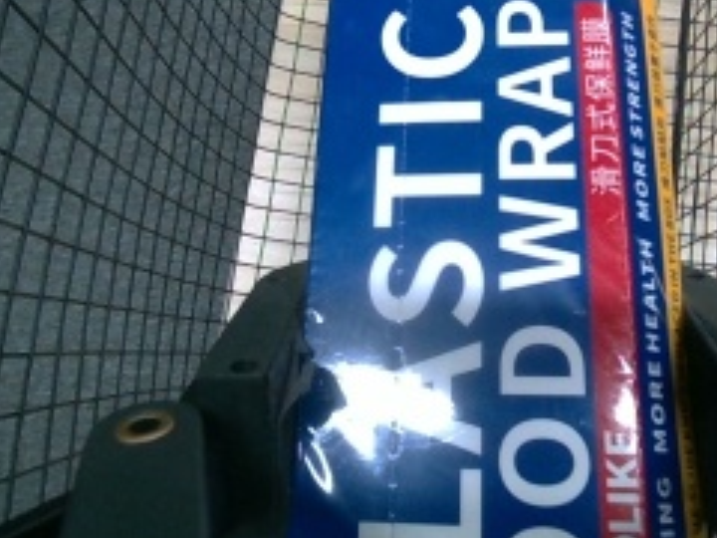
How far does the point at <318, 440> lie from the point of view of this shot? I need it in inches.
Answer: That's 3.2 inches.
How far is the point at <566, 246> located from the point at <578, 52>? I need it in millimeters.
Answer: 30 millimeters or so.
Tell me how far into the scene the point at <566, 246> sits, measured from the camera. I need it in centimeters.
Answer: Around 8.3 centimeters.
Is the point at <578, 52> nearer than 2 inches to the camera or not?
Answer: No.
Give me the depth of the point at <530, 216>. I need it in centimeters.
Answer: Roughly 8.5 centimeters.
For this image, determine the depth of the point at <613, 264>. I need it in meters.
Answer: 0.081 meters or so.
